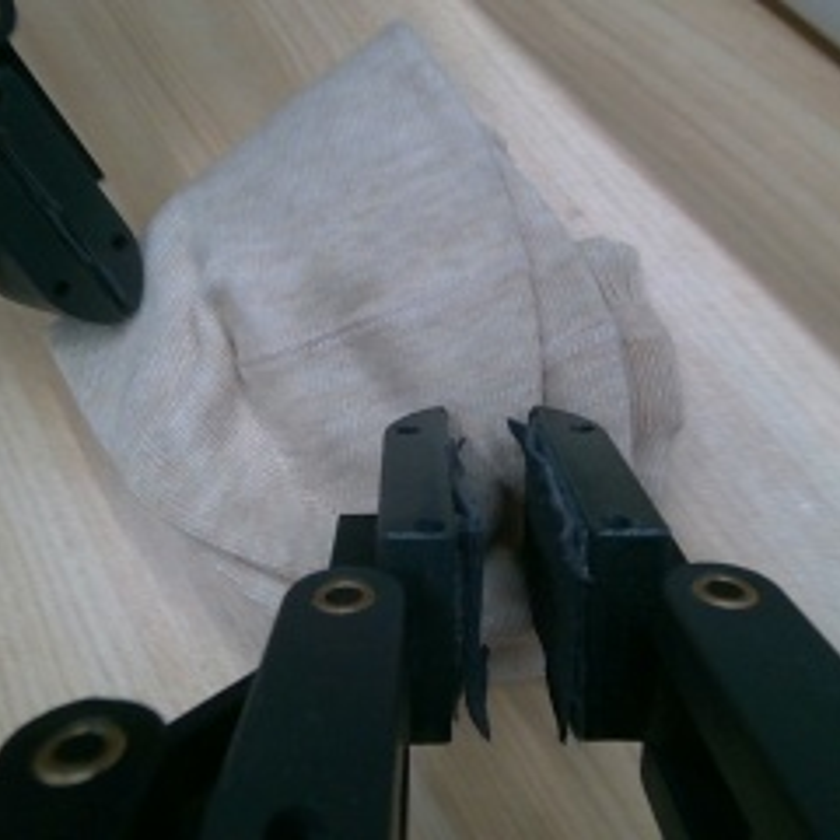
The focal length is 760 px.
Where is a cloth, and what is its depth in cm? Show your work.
Location: (379, 288)
Endpoints: (221, 548), (550, 214)
Apparent size = √((550 − 221)² + (548 − 214)²) = 469 px
True size ≈ 6.2 cm
Distance = focal length × true size / apparent size = 760 × 6.2 / 469 = 10.0 cm
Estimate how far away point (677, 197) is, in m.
0.142
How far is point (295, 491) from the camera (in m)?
0.101
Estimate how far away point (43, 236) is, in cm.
11.5
